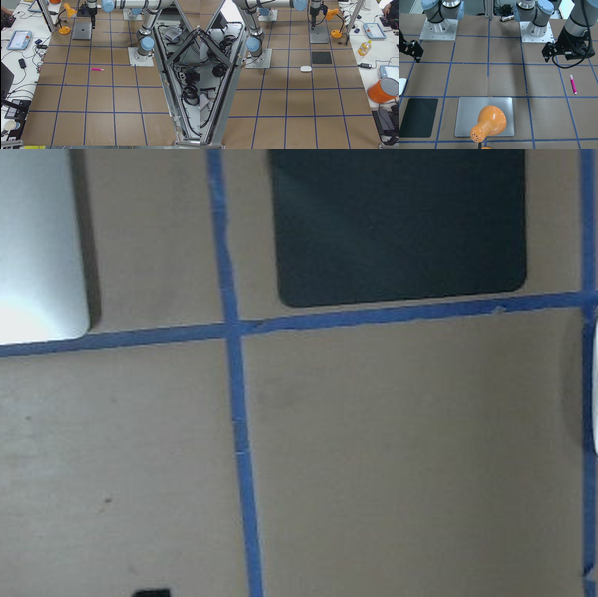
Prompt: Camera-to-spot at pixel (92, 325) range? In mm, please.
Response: approximately 475 mm

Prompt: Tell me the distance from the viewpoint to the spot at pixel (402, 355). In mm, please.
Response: approximately 483 mm

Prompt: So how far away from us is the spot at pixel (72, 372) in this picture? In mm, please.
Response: approximately 483 mm

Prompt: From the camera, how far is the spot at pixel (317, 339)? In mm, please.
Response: approximately 480 mm

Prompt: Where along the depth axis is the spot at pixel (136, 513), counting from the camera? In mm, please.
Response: approximately 506 mm

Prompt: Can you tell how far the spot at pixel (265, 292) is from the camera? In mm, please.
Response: approximately 472 mm

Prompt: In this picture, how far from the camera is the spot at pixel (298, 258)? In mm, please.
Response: approximately 466 mm

